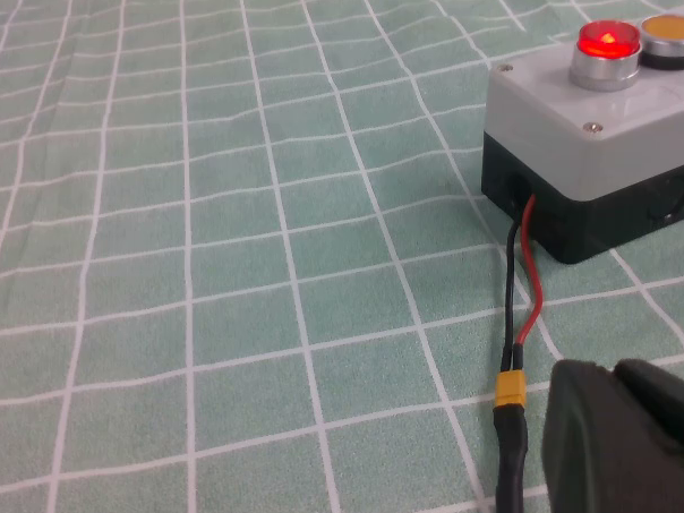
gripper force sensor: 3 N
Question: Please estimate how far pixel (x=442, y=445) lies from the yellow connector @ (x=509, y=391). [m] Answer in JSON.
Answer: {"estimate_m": 0.032}

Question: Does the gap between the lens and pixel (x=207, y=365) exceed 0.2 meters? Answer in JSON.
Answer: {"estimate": true}

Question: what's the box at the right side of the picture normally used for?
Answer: it's a control box, normally used for pressing buttons to operate or signal something.

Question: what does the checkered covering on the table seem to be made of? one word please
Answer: fabric

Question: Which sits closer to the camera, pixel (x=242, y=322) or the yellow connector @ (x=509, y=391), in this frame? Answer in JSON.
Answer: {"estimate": "yellow connector @ (x=509, y=391)"}

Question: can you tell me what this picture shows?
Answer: a grey and black control box with a lit red button and a yellowish one sits on a green and white checkered cloth, with red and black wires running to a yellow connector and part of a dark gripper at the bottom right.

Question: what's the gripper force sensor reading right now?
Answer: it reads 3 N

